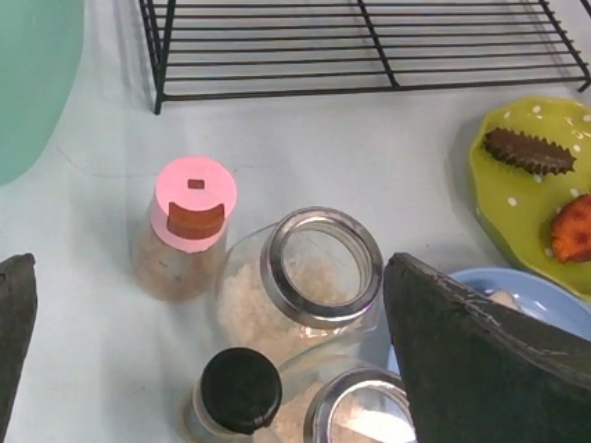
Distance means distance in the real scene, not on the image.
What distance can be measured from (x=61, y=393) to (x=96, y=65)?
0.263m

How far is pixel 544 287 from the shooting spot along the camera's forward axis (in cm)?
47.0

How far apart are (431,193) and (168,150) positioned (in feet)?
0.722

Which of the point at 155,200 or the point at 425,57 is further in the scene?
the point at 425,57

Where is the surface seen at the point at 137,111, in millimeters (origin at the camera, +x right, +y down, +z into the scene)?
(-128, -89, 466)

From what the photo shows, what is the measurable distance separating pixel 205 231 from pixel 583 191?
368mm

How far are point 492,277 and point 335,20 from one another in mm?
279

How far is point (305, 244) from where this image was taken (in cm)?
34.3

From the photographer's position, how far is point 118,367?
1.241ft

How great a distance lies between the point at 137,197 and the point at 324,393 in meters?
0.211

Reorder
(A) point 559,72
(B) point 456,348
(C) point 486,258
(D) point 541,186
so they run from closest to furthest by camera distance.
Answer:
(B) point 456,348, (C) point 486,258, (D) point 541,186, (A) point 559,72

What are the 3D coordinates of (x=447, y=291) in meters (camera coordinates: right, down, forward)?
(0.028, 0.013, 0.118)

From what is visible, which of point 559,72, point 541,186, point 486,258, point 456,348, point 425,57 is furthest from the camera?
point 559,72

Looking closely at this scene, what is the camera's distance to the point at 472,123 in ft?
1.834

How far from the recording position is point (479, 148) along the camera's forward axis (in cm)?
52.9

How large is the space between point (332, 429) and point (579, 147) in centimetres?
39.6

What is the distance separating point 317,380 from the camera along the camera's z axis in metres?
0.326

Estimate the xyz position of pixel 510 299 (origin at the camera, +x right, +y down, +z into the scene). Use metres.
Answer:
(0.151, 0.055, 0.452)

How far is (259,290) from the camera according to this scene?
0.348 meters

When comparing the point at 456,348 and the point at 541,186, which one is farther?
the point at 541,186

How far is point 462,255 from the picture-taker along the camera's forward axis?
0.494 meters

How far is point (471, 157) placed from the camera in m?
0.516

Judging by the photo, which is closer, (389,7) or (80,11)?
(80,11)
